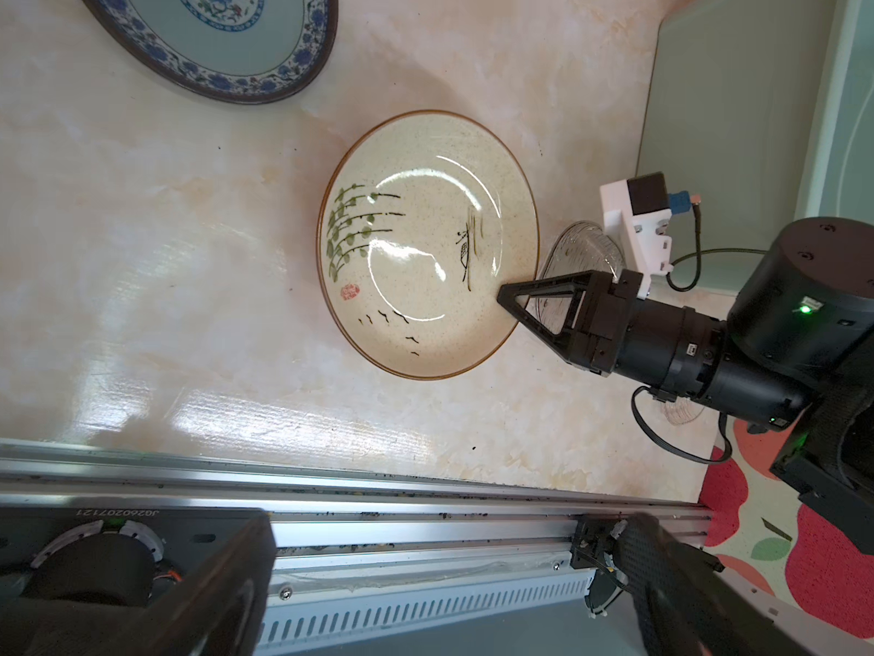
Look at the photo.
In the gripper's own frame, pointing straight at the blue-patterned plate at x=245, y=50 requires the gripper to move up.
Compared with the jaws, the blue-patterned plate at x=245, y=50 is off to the left.
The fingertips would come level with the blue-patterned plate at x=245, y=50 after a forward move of 24.6cm.
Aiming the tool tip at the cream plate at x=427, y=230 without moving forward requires 1.6cm left and 1.1cm up.
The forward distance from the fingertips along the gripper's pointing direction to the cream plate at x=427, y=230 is 25.5cm.
